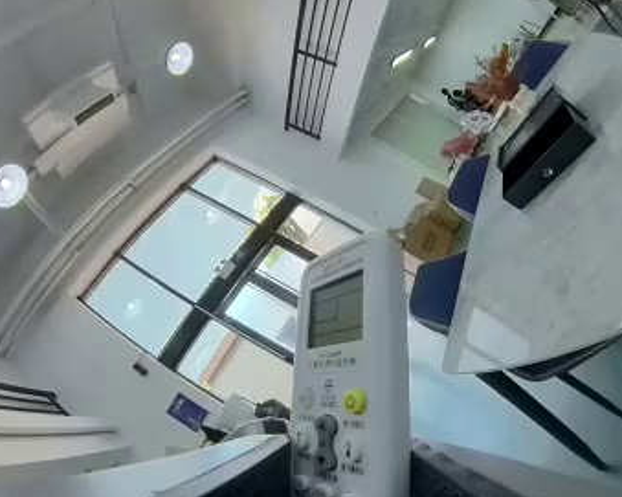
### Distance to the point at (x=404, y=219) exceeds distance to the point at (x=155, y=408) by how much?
5.9 ft.

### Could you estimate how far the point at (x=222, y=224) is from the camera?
14.7 ft.

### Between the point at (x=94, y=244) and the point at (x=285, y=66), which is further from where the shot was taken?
The point at (x=285, y=66).

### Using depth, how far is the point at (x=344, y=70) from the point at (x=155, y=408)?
17.7 ft.

